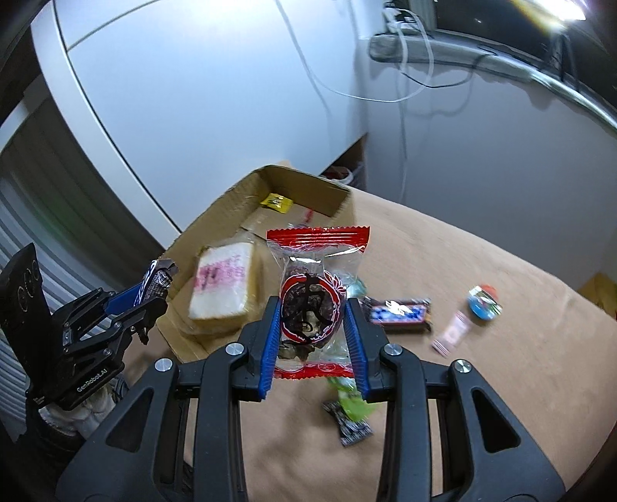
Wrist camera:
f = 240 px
Checking: how far is the spot at (366, 262) from the spot at (162, 305) (m)? -> 0.22 m.
How far does the camera sit from the spot at (419, 82) (m)? -> 0.45 m.
how far apart the spot at (503, 248) and the spot at (419, 82)
(Unit: m) -> 0.59 m.
